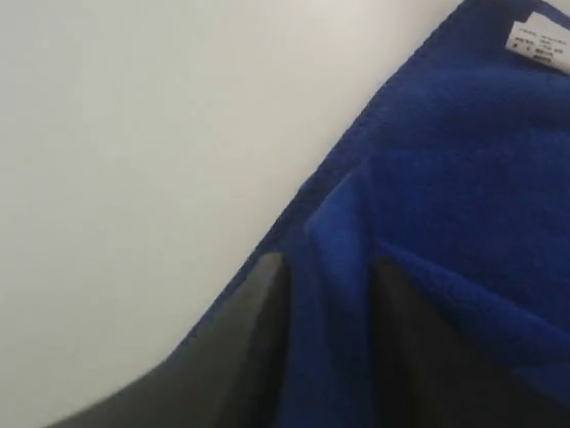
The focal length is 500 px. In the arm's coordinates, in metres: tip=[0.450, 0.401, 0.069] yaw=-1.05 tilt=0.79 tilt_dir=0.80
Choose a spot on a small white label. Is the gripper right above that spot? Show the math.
Small white label: pixel (550, 43)
Where the gripper would land: (361, 315)
Gap right in the picture ≈ 0.069 m
Gap up in the picture ≈ 0.091 m
Picture right, in the arm's axes = (cos(yaw), sin(yaw)) = (cos(-1.05), sin(-1.05)) = (0.498, -0.867)
Picture up, in the arm's axes = (-sin(yaw), cos(yaw)) = (0.867, 0.498)
Move = gap right × picture right + gap up × picture up = 0.069 × (0.498, -0.867) + 0.091 × (0.867, 0.498) = (0.113, -0.015) m
New position = tip + move = (0.450, 0.401) + (0.113, -0.015) = (0.563, 0.386) m
Distance to move = √(0.113² + (-0.015)²) = 0.114 m
Lined up (within 0.02 m)? 0.114 ≥ 0.02, so no
